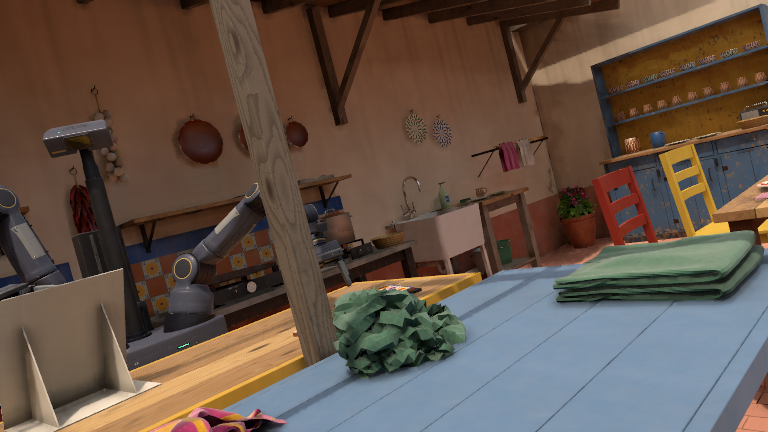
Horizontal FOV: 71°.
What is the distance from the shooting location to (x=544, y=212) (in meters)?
6.248

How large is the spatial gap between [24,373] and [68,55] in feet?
8.231

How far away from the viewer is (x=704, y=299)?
87.5cm

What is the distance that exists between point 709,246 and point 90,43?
3.361 m

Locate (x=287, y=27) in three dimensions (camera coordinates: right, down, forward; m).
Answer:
(-0.744, -1.454, 4.152)

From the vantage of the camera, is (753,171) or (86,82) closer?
(86,82)

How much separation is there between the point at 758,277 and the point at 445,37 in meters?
4.931

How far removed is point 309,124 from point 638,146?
11.693ft

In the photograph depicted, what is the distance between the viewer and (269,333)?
1513 millimetres

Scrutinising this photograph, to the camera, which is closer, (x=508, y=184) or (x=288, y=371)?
(x=288, y=371)

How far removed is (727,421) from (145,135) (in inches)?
132.98

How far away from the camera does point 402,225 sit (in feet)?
14.307

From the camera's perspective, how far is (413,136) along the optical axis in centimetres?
492.0

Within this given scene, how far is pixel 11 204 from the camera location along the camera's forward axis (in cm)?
148.1

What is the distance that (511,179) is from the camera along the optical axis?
5.896 m

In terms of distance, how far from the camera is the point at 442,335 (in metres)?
0.955

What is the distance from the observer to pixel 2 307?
108.8 cm

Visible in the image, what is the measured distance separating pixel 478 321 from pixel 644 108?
17.090ft

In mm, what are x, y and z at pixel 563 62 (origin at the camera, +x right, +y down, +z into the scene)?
(2049, -1752, 6147)

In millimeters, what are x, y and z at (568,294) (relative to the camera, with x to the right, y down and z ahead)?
(363, 154, 1058)

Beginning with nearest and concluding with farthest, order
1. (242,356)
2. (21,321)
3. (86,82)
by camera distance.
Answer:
(21,321)
(242,356)
(86,82)

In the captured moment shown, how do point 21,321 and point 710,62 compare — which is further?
point 710,62

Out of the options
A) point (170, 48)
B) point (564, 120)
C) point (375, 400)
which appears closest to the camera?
point (375, 400)
